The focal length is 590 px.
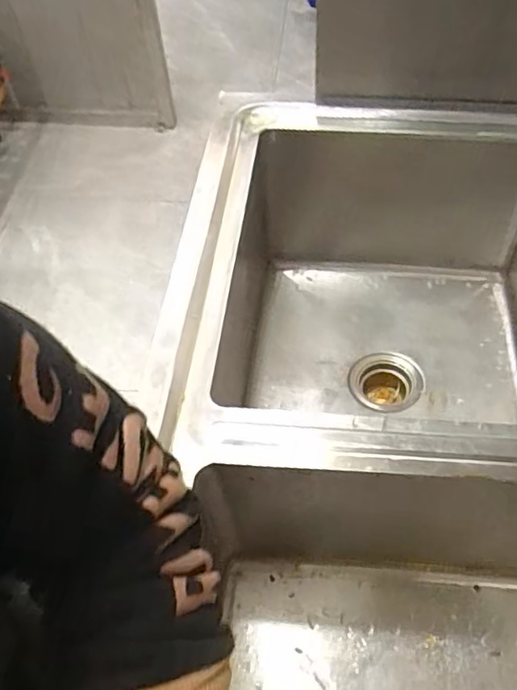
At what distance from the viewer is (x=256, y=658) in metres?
0.624

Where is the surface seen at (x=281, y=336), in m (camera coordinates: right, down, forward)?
(0.038, -0.004, 0.932)

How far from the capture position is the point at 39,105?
2.337 metres

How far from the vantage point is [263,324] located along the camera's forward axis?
3.071ft

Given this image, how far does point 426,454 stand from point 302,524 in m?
0.177

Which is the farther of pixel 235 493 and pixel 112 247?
pixel 112 247

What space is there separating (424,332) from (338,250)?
23.7cm

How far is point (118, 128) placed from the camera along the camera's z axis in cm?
229.2

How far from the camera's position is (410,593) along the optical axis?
2.127 feet

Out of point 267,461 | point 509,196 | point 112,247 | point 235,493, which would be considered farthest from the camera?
point 112,247

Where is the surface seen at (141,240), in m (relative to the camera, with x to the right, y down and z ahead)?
(-0.346, -0.295, 1.882)

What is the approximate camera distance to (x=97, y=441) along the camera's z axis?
26.8 cm

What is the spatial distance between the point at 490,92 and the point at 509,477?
24.48 inches

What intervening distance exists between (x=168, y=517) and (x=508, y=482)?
33.5 cm

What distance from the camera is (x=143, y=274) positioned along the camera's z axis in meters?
1.815

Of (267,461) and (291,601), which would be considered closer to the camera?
(267,461)

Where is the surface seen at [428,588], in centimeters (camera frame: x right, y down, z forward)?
(20.3, 29.3, 64.8)

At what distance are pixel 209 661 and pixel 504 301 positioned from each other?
0.842m

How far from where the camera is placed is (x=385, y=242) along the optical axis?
106.4cm

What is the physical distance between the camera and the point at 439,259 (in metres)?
1.041

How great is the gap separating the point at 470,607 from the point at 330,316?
50.1 cm

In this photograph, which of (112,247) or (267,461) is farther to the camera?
(112,247)

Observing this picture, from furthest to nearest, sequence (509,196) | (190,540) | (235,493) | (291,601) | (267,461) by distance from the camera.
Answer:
1. (509,196)
2. (291,601)
3. (235,493)
4. (267,461)
5. (190,540)
